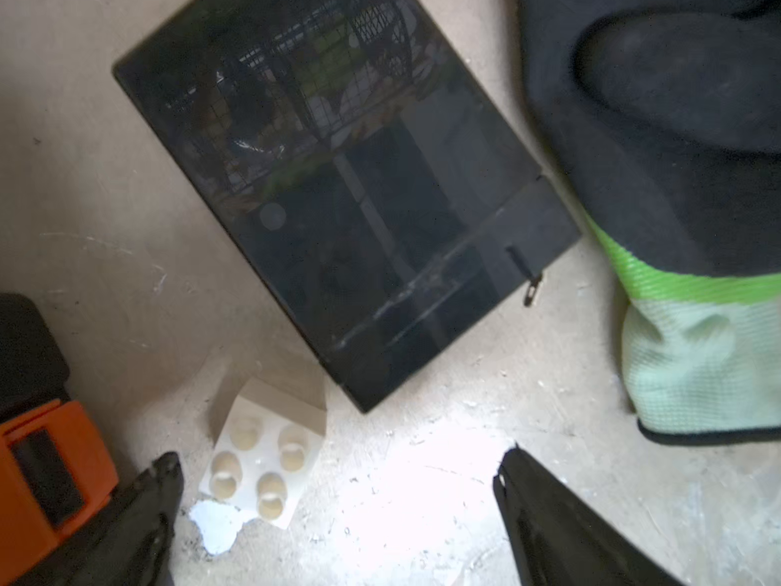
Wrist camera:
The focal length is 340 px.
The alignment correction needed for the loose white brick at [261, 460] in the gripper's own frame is 34 mm left and 29 mm down.
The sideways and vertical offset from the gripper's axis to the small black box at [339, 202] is 2 mm left and 67 mm up.
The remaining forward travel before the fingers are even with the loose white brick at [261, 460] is 25 mm.
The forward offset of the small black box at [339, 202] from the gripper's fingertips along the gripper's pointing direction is 20 mm.
